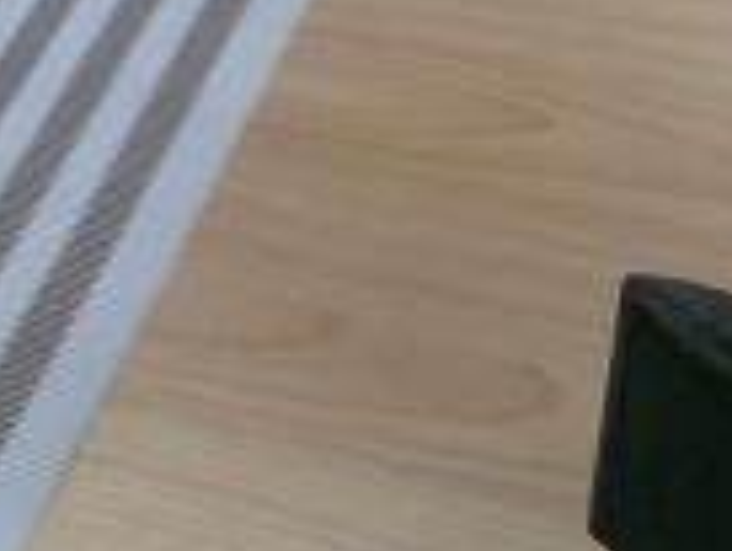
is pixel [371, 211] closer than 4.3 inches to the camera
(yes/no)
No
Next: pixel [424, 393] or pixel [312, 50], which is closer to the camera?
Pixel [424, 393]
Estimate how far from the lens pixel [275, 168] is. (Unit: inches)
10.2 inches
